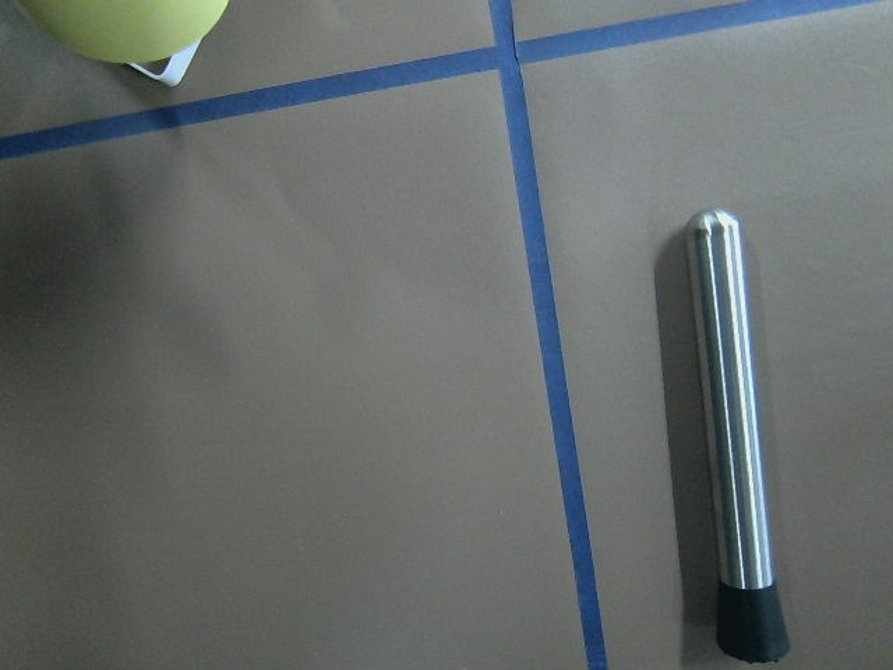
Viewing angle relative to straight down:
7 deg
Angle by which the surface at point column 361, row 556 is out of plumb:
90 deg
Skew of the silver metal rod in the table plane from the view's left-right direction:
82 deg
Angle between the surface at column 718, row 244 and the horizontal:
7 deg
